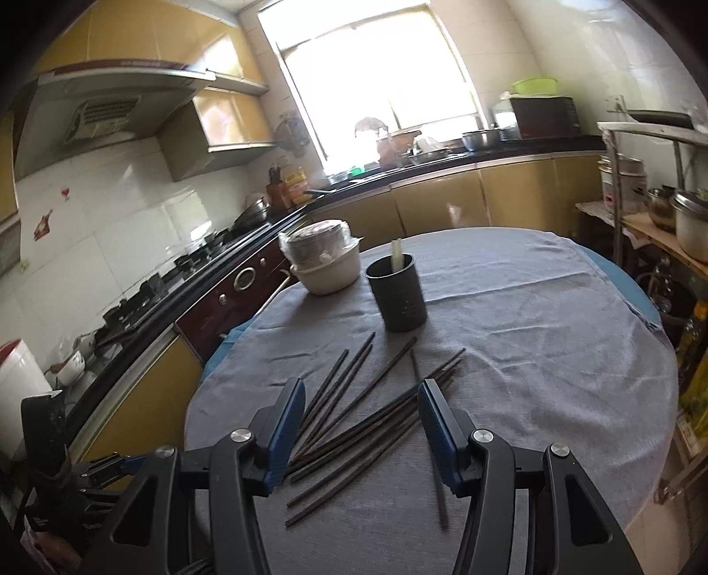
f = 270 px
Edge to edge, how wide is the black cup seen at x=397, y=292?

Just about 6.9cm.

